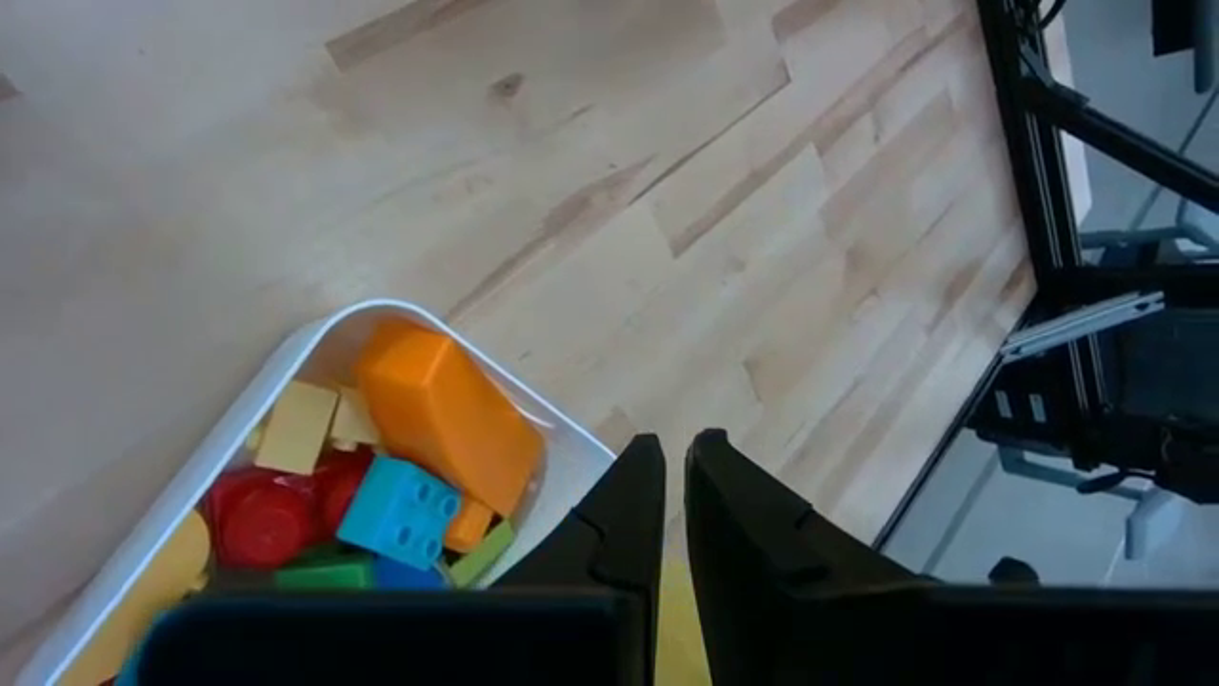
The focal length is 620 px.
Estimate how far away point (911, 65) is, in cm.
50.1
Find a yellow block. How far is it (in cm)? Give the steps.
Pixel: (301, 412)
Endpoints: (283, 470), (311, 385)
Size in pixels = √((311 − 283)² + (470 − 385)²) = 89 px
Physical size ≈ 3.2 cm
Distance from the camera = focal length × physical size ÷ size in pixels = 620 × 3.2 ÷ 89 = 22.3 cm
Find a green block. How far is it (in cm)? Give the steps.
Pixel: (339, 572)
Endpoints: (274, 576), (370, 571)
Size in pixels = √((370 − 274)² + (576 − 571)²) = 96 px
Physical size ≈ 3.2 cm
Distance from the camera = focal length × physical size ÷ size in pixels = 620 × 3.2 ÷ 96 = 20.7 cm
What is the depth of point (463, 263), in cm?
29.0
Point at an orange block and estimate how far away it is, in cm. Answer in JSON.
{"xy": [450, 425], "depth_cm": 21.2}
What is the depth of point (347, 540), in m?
0.213
